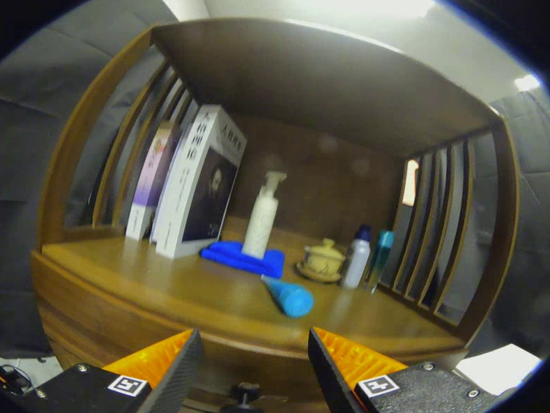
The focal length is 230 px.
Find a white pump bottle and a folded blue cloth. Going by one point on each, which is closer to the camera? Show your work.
White pump bottle: at (264, 216), depth ≈ 40.2 cm
Folded blue cloth: at (242, 258), depth ≈ 36.2 cm
Comparison: 36.2 < 40.2
Closer: folded blue cloth
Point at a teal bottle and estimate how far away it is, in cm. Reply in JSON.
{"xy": [380, 258], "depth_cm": 41.2}
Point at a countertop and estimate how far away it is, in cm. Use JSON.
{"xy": [151, 282], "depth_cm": 21.4}
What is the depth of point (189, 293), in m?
0.218
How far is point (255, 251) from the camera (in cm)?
40.5
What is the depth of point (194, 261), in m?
0.333
